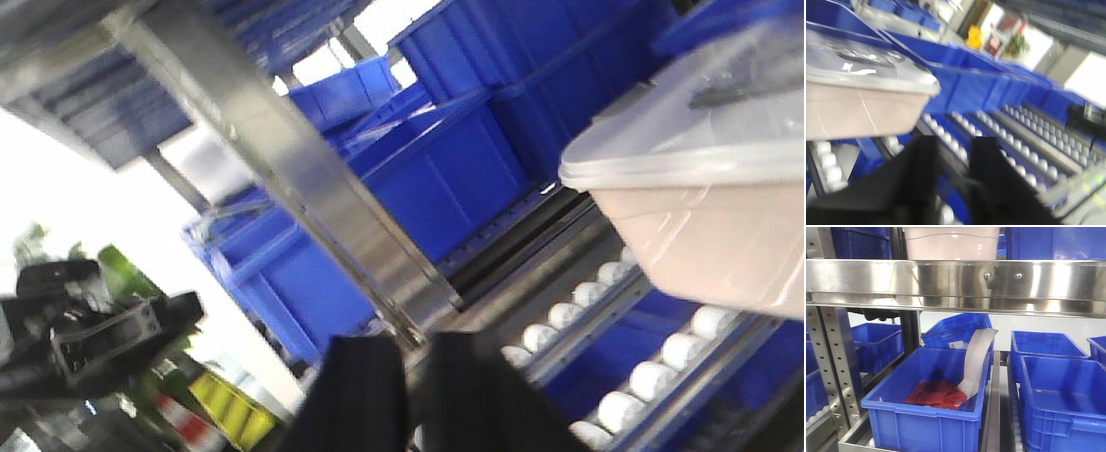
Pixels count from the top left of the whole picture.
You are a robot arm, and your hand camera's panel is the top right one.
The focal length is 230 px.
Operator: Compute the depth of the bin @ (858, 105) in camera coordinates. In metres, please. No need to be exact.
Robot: about 0.44 metres
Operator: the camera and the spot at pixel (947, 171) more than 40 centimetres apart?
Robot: yes
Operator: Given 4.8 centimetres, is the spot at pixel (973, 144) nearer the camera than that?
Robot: no
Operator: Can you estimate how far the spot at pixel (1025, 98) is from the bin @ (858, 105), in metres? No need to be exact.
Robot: about 1.03 metres
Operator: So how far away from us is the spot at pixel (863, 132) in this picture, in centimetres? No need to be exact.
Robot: about 49 centimetres
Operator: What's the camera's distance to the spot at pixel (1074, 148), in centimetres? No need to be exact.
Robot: about 103 centimetres
